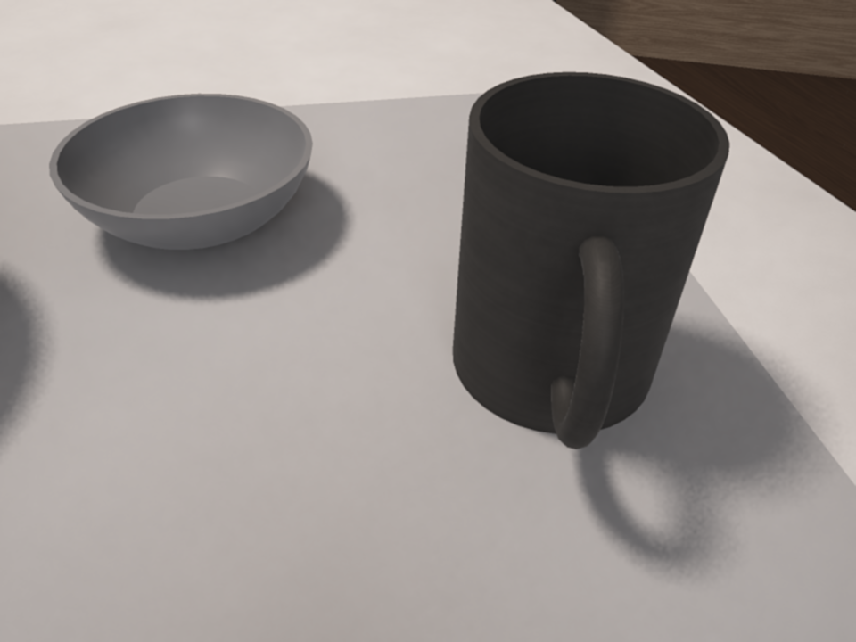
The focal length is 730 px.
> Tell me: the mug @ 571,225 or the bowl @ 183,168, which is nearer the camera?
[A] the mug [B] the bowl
[A]
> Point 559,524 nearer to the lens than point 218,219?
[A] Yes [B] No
[A]
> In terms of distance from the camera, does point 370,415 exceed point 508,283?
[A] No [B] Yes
[B]
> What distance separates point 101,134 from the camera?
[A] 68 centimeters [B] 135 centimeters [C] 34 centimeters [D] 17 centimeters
[C]
